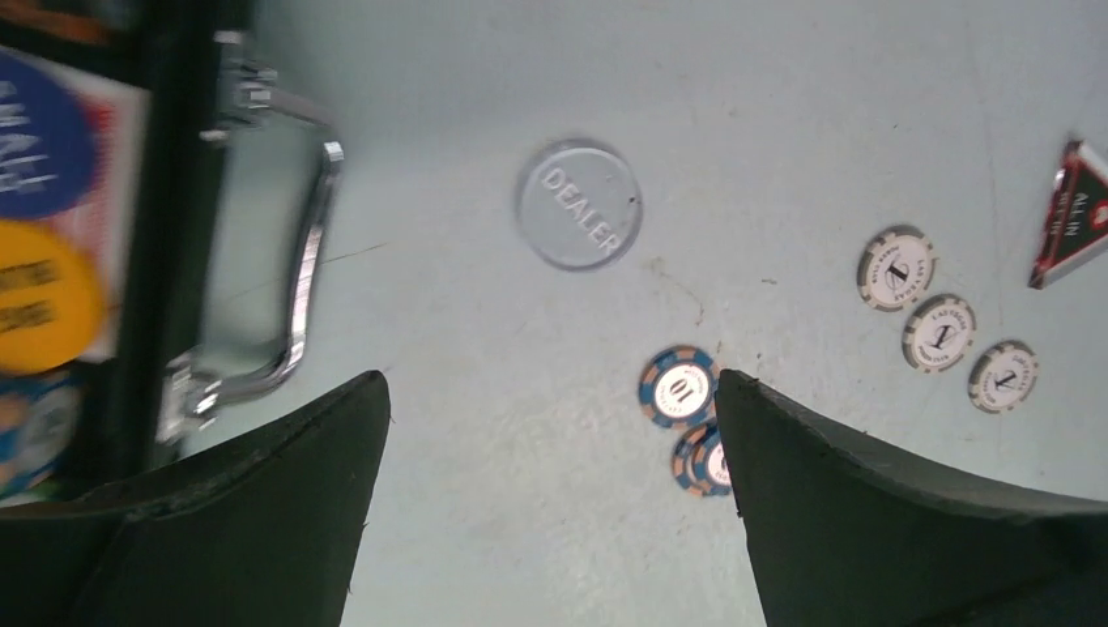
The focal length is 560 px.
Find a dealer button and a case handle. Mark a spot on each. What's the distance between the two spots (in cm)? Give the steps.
Dealer button: pixel (578, 204), depth ~ 22.9 cm
Case handle: pixel (303, 272), depth ~ 21.0 cm
Offset across the image ~ 10.8 cm
Depth offset = 22.9 - 21.0 = 1.9 cm
Straight-line distance = sqrt(offset across the image**2 + depth offset**2) = sqrt(10.8**2 + 1.9**2) = 11.0 cm
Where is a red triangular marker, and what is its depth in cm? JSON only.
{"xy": [1074, 216], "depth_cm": 27.6}
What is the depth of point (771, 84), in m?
0.23
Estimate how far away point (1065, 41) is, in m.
0.25
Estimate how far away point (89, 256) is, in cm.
17.7
